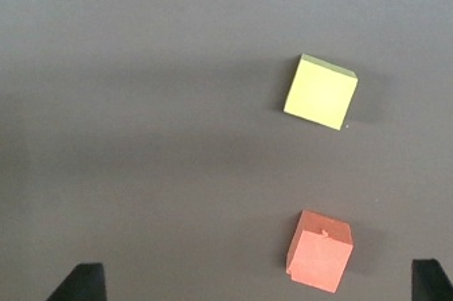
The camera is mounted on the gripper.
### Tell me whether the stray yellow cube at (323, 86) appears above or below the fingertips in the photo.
Above.

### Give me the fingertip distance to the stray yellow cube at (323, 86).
Approximately 38.4 centimetres.

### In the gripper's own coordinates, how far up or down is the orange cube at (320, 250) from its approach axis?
17.6 centimetres down.

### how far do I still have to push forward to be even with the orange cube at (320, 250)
Approximately 39.0 centimetres.

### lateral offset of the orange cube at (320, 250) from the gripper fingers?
4.3 centimetres right.

